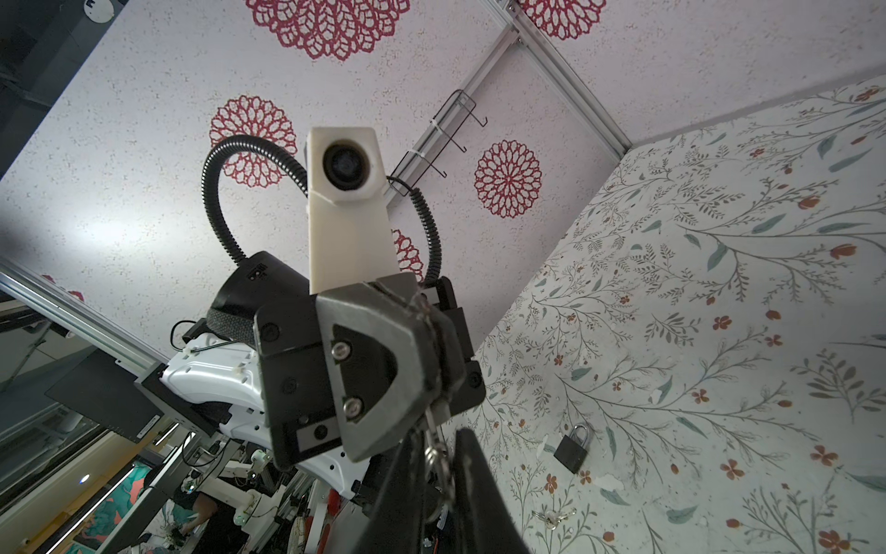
Depth aside, aligning with the small black padlock needs a move of 15.4 centimetres right and 25.2 centimetres down.
The axial distance from the jaws to the small black padlock is 16.8 centimetres.
